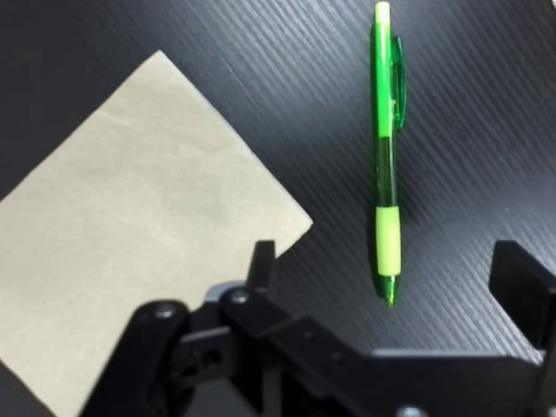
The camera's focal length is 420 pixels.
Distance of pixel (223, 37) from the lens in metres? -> about 0.189 m
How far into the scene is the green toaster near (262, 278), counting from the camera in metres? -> can't see any green toaster
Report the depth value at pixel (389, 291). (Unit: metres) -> about 0.196 m
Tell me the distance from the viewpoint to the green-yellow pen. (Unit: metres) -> about 0.189 m
